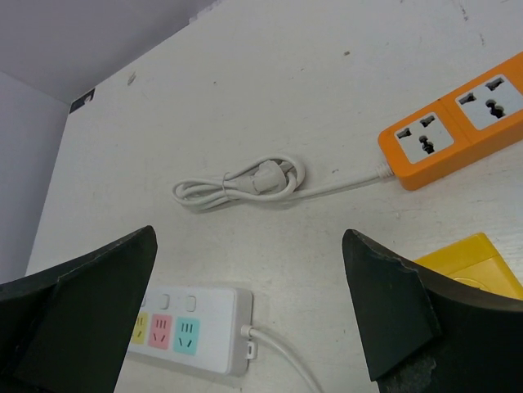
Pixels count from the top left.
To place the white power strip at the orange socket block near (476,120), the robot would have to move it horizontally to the right in the image.
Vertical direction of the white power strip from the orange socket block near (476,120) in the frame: down
